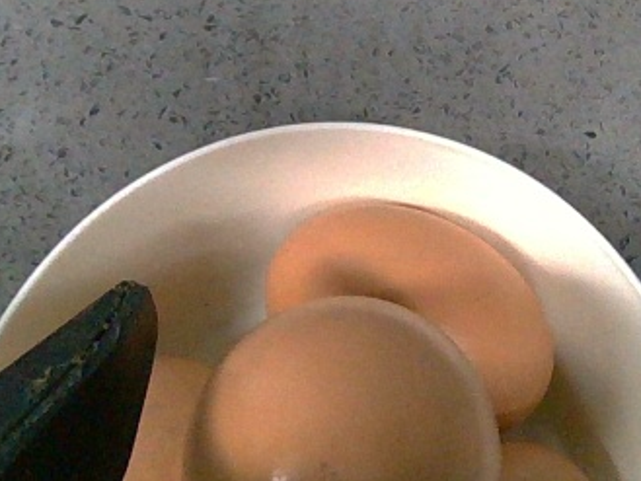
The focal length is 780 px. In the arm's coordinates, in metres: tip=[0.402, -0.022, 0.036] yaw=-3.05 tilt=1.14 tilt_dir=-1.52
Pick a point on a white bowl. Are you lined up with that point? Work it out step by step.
White bowl: at (191, 230)
Going straight down, the gripper lands at: (456, 309)
Offset right in the picture ≈ -0.042 m
Offset up in the picture ≈ 0.028 m
Picture right, in the arm's axes = (cos(yaw), sin(yaw)) = (cos(-3.05), sin(-3.05)) = (-0.996, -0.091)
Picture up, in the arm's axes = (-sin(yaw), cos(yaw)) = (0.091, -0.996)
Move = offset right × picture right + offset up × picture up = -0.042 × (-0.996, -0.091) + 0.028 × (0.091, -0.996) = (0.044, -0.024) m
Goal = tip + move = (0.402, -0.022) + (0.044, -0.024) = (0.446, -0.046) m
Length of the move = √(0.044² + (-0.024)²) = 0.050 m
Lined up (within 0.02 m)? 0.050 ≥ 0.02, so no
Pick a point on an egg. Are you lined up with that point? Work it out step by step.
Egg: at (343, 450)
Going straight down, the gripper lands at: (456, 309)
Offset right in the picture ≈ -0.014 m
Offset up in the picture ≈ -0.018 m
Picture right, in the arm's axes = (cos(yaw), sin(yaw)) = (cos(-3.05), sin(-3.05)) = (-0.996, -0.091)
Picture up, in the arm's axes = (-sin(yaw), cos(yaw)) = (0.091, -0.996)
Move = offset right × picture right + offset up × picture up = -0.014 × (-0.996, -0.091) + (-0.018) × (0.091, -0.996) = (0.012, 0.019) m
Goal = tip + move = (0.402, -0.022) + (0.012, 0.019) = (0.414, -0.003) m
Length of the move = √(0.012² + 0.019²) = 0.022 m
Lined up (within 0.02 m)? 0.022 ≥ 0.02, so no
